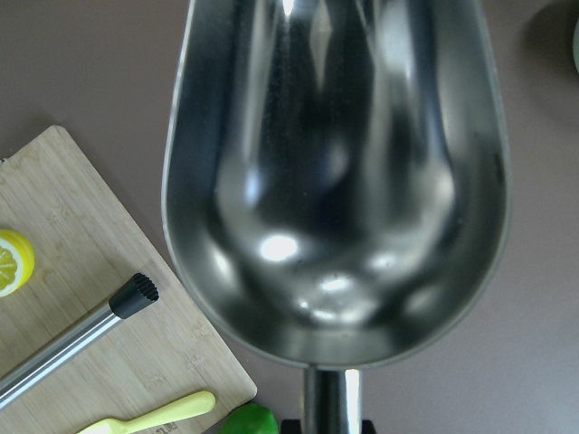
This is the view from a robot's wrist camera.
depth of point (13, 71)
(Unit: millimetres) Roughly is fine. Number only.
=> 410
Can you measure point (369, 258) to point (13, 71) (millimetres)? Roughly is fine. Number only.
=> 414
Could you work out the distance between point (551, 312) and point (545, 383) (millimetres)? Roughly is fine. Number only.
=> 74
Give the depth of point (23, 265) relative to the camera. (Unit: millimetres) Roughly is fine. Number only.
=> 386
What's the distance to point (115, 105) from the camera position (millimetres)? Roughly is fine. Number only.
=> 410
